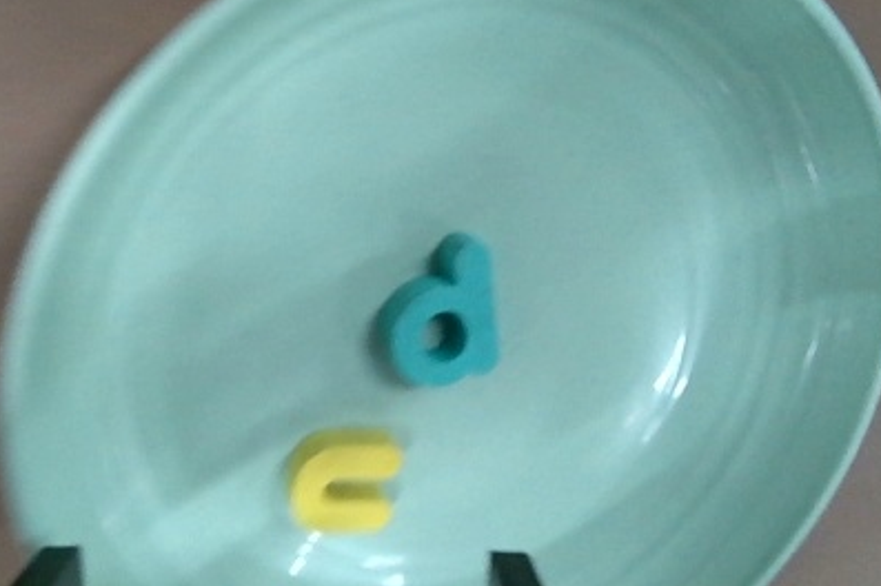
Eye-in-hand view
What's the left-right, up-down, front-back correction to get the jaws on the small teal letter at pixel (438, 322) (cm)? Round it. 3 right, then 5 up, then 3 forward
The green plate at pixel (580, 78): nearer than 7.4 cm to the end effector's fingertips? (yes/no) no
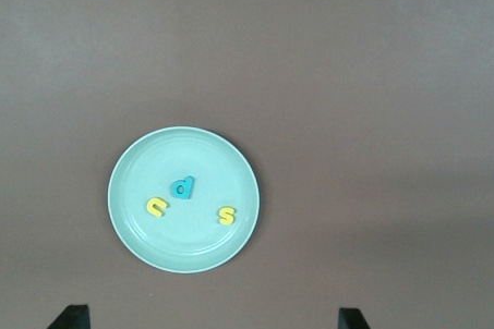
What's the left-right, up-down, front-back correction to get the jaws on the blue plate at pixel (183, 167) (cm)? Round it. 7 left, then 1 up, then 41 forward
